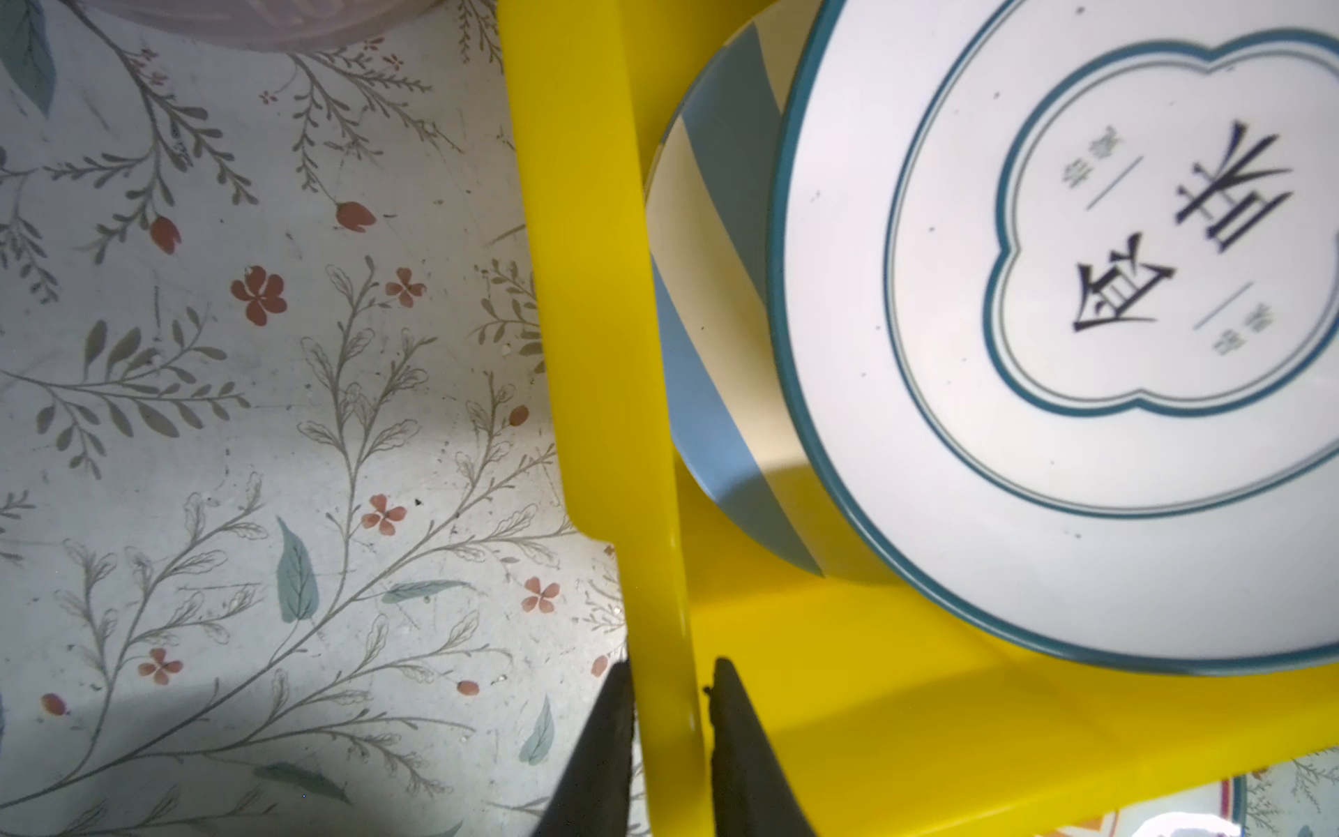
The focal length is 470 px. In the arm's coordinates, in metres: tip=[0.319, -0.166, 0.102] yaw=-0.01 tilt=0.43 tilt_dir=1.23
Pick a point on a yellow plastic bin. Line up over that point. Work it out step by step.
Yellow plastic bin: at (932, 730)
Spot straight below the gripper: (665, 690)
Error right in the image ≈ 0.069 m
Error up in the image ≈ -0.023 m
Image right, in the arm's axes = (cos(yaw), sin(yaw)) = (cos(-0.01), sin(-0.01)) = (1.000, -0.010)
Image up, in the arm's axes = (-sin(yaw), cos(yaw)) = (0.010, 1.000)
Move = error right * image right + error up * image up = 0.069 * (1.000, -0.010) + (-0.023) * (0.010, 1.000) = (0.069, -0.024) m
New position = tip + move = (0.319, -0.166) + (0.069, -0.024) = (0.388, -0.190) m
Distance to move = sqrt(0.069^2 + (-0.024)^2) = 0.073 m
Already lined up (within 0.02 m)? 0.073 >= 0.02, so no
